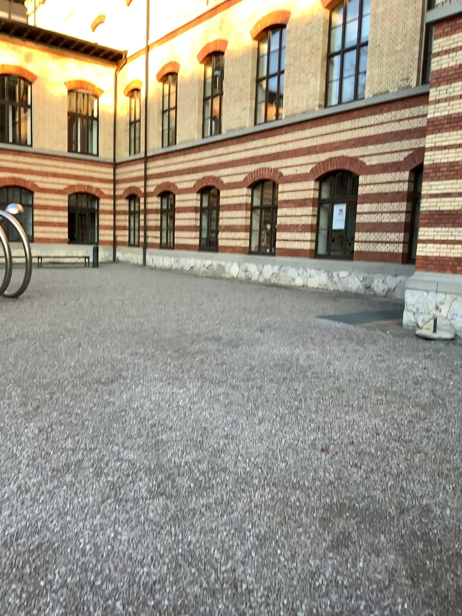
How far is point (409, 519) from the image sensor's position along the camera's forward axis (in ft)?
9.32

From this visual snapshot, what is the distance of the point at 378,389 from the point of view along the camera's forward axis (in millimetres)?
4840

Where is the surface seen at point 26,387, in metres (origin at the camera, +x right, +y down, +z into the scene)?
(-1.87, 0.79, 4.69)

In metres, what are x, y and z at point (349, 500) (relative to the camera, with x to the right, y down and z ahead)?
(0.71, 1.19, 3.04)

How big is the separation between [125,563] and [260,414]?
209cm

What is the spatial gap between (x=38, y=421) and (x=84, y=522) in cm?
151

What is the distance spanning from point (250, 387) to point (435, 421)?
5.45ft

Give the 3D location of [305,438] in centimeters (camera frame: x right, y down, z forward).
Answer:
(58, 105, 393)

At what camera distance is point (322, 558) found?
2.49 meters

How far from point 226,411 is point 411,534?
1.98 m

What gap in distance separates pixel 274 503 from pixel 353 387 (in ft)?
7.03

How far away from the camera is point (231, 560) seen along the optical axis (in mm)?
2475

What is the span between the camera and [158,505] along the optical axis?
2.94m

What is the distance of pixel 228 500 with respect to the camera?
119 inches

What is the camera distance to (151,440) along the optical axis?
3.85m

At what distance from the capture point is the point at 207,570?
2.40 meters

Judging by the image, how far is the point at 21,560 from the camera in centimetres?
243
